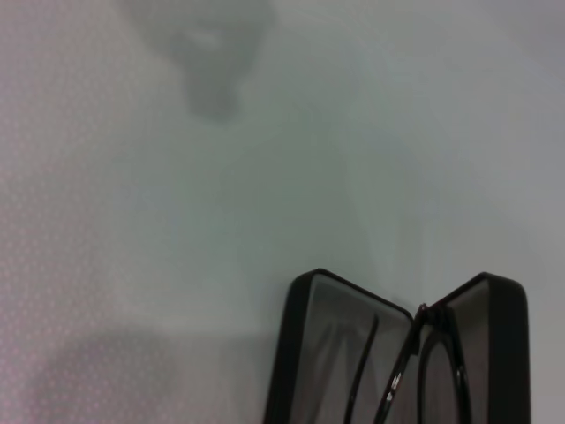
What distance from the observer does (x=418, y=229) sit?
30.5 cm

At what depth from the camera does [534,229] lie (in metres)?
0.395

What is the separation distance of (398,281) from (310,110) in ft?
0.330

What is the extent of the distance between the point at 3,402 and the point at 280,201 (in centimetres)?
13.4

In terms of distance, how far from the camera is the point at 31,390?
0.558 feet

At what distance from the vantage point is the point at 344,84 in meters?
0.302

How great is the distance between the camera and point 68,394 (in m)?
0.177

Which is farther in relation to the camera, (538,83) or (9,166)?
(538,83)

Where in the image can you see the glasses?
(417, 349)

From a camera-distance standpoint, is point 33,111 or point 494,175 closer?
point 33,111

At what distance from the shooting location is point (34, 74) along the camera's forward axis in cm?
19.7

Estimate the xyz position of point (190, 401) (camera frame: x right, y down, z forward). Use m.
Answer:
(-0.036, 0.070, 0.200)

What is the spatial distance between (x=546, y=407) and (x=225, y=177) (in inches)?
9.93

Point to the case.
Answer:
(299, 354)

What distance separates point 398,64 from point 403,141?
5.7 centimetres

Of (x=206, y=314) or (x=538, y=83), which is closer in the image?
(x=206, y=314)

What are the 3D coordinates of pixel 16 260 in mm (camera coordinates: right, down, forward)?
(-89, 15, 176)

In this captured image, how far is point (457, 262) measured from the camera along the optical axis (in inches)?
12.64

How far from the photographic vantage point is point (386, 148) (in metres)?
0.307
